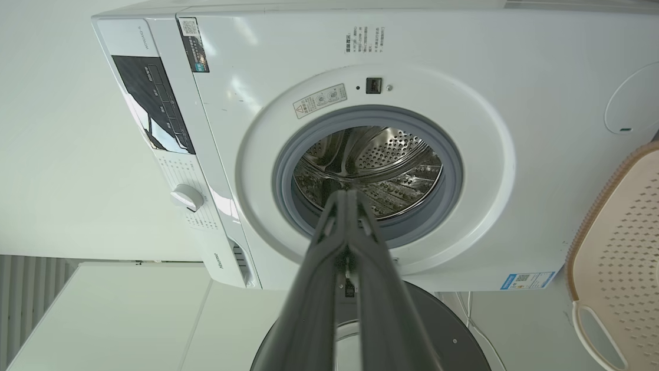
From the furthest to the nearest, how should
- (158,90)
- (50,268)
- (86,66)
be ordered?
(50,268) > (86,66) > (158,90)

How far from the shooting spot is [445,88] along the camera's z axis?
0.403 metres

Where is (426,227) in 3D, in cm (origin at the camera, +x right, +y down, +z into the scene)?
(19.9, 8.6, 59.5)

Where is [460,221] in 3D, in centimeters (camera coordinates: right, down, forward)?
(26.2, 7.2, 57.2)

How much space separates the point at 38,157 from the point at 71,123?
1.097 feet

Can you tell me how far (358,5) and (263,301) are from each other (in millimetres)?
1515

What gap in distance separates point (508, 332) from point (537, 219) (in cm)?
60.4

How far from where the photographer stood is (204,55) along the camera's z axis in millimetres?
380

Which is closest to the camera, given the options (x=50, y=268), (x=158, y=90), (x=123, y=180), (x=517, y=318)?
(x=158, y=90)

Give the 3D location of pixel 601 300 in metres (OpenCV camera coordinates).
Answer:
(0.440, 0.187, 0.438)

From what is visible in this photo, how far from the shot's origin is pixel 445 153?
471 millimetres

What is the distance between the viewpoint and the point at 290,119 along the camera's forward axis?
0.447 m

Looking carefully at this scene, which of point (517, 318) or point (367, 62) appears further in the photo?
point (517, 318)

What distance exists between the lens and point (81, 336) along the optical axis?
5.069 feet

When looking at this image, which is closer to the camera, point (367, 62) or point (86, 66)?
point (367, 62)

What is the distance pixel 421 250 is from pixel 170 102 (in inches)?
21.68

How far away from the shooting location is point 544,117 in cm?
40.6

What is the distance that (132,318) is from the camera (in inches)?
63.00

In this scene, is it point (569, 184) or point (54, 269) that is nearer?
point (569, 184)

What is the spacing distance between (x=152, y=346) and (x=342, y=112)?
1636 millimetres

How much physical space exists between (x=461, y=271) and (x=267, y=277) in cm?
44.9

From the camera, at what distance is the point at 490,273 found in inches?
25.72

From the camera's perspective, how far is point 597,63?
0.356m
